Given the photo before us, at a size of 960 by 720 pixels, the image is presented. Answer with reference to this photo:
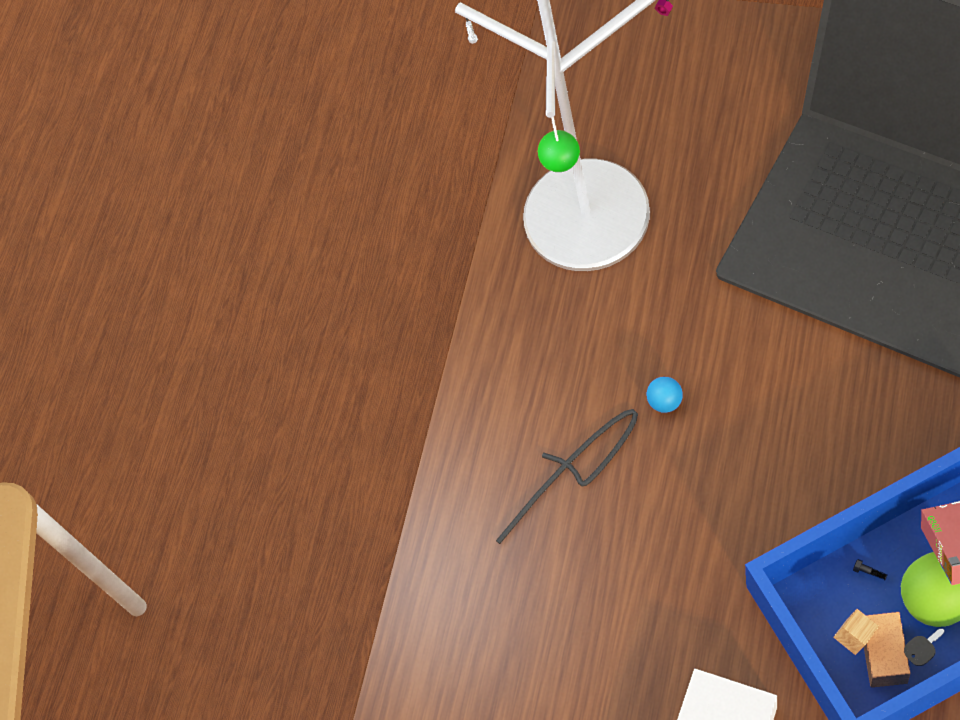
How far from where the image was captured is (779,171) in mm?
1981

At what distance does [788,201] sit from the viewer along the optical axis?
77.24 inches

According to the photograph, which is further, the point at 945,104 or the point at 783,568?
the point at 945,104

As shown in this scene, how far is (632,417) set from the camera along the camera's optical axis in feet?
6.180

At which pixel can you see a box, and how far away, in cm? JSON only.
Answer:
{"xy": [887, 652], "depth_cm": 168.9}

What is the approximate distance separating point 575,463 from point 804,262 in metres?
0.351

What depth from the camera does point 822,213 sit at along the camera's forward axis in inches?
76.66

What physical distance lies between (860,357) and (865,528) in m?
0.210

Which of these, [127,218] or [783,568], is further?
[127,218]

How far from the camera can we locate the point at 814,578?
5.824 ft

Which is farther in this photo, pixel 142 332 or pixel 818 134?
pixel 142 332

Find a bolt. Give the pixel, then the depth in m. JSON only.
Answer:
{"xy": [868, 570], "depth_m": 1.760}

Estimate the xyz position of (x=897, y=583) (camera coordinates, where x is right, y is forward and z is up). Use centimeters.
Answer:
(43.5, 175.9, -23.3)

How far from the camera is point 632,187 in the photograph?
2.001m

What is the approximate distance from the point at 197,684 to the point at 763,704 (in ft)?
3.567

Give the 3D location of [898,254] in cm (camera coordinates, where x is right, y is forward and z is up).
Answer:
(47.4, 191.1, 11.9)

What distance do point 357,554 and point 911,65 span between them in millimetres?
1129

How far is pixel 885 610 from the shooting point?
1.749m

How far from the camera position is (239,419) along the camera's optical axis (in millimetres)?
2680
